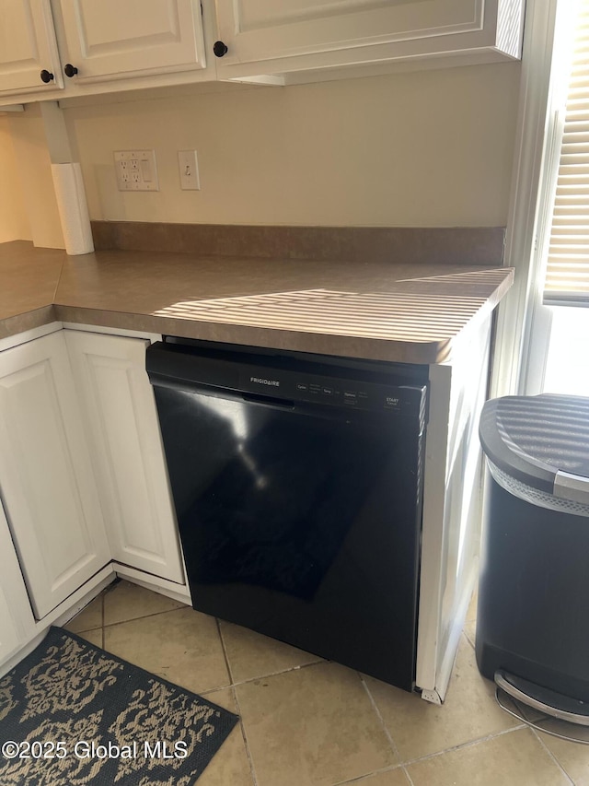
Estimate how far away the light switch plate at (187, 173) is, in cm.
187.0
